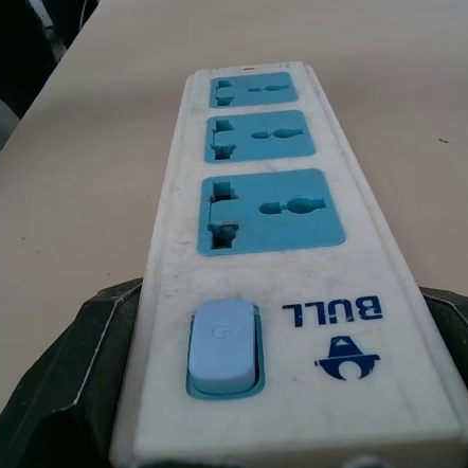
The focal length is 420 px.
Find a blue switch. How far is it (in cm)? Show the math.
Location: (220, 345)
Edges: (223, 300), (223, 394)
Span in the image = 394 − 300 = 94 px
Physical span ≈ 1.6 cm
Depth = focal length × physical span / span in the image = 420 × 1.6 / 94 = 7.1 cm
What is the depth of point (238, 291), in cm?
8.1
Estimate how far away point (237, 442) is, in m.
0.061
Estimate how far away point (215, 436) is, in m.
0.061
